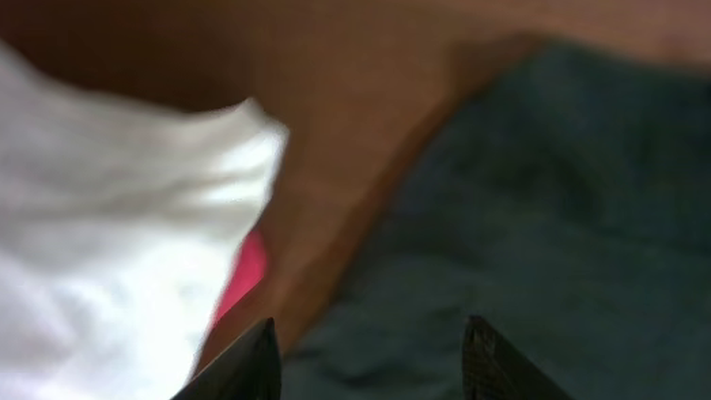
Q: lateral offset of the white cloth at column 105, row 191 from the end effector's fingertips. left by 104 mm
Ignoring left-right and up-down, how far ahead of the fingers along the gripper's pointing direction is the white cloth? 81 mm
